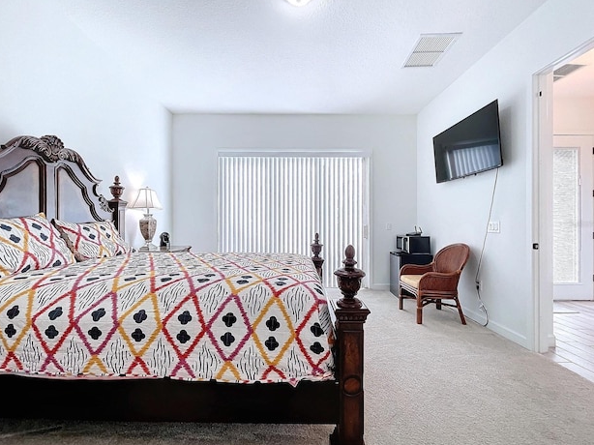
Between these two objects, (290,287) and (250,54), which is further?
(250,54)

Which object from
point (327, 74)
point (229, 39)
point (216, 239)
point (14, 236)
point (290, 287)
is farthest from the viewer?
point (216, 239)

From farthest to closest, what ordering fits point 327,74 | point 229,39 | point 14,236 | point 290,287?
point 327,74 → point 229,39 → point 14,236 → point 290,287

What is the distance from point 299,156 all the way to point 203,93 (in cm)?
168

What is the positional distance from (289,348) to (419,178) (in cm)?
456

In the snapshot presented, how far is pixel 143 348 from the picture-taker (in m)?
1.49

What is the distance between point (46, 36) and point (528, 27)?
3.85 m

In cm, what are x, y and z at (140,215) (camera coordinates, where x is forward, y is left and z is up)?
(443, 196, 9)

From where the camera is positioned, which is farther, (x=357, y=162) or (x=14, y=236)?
(x=357, y=162)

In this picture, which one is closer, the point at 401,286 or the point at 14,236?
the point at 14,236

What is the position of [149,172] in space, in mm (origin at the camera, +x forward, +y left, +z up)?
(4570, 1911, 644)

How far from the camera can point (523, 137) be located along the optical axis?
3049 millimetres

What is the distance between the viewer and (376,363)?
263 cm

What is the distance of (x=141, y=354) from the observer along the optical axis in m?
1.49

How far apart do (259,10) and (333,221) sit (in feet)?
11.1

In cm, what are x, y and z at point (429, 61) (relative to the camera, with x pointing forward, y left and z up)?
(367, -137, 167)

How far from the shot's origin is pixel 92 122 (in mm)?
3278

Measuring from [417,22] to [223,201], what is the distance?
360 cm

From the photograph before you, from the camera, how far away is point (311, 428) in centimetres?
179

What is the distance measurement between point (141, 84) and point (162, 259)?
2.70 metres

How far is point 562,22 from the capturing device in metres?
2.60

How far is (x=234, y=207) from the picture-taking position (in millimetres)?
5541

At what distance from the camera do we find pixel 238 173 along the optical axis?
5.53 m
